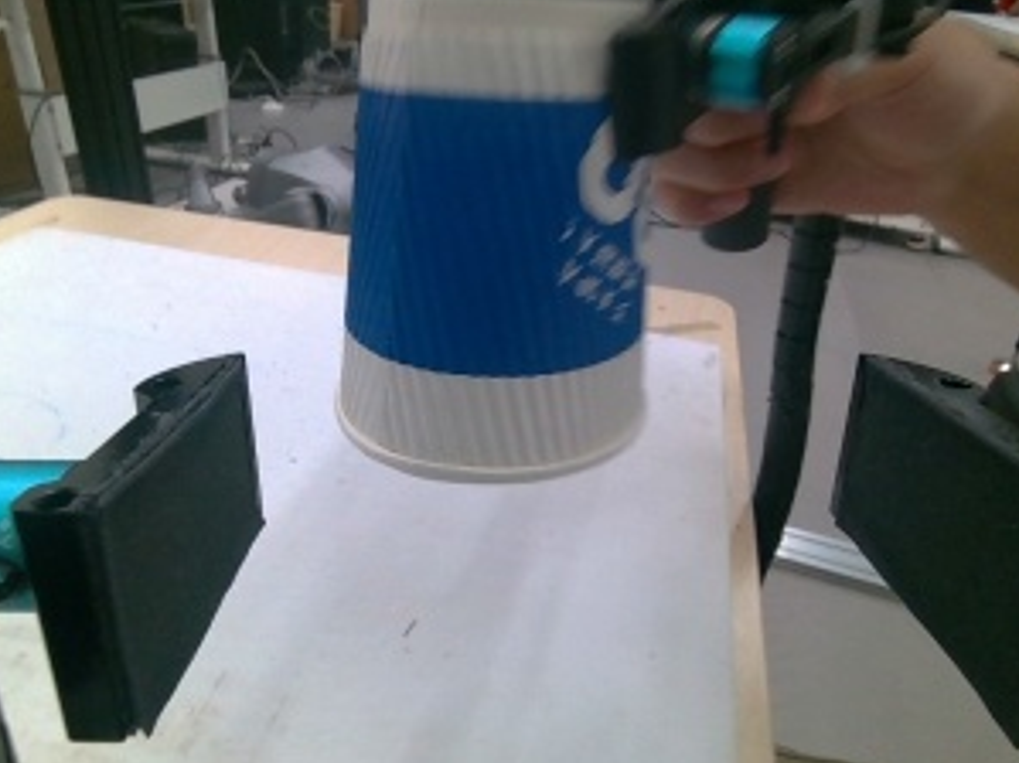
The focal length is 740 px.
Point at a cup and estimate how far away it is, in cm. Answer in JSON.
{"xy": [499, 277], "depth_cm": 13.9}
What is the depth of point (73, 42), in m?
1.197
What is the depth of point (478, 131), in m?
0.131
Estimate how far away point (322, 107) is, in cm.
336.7
